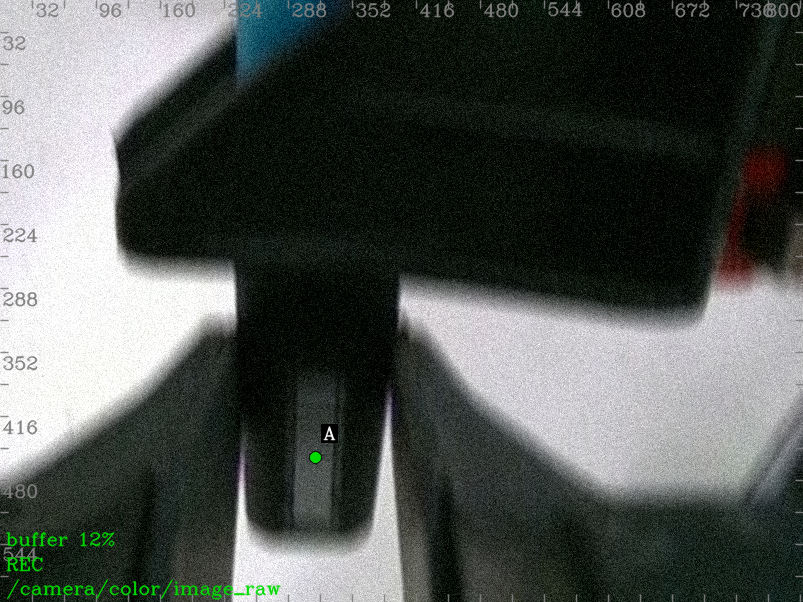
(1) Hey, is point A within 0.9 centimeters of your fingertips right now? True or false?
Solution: false
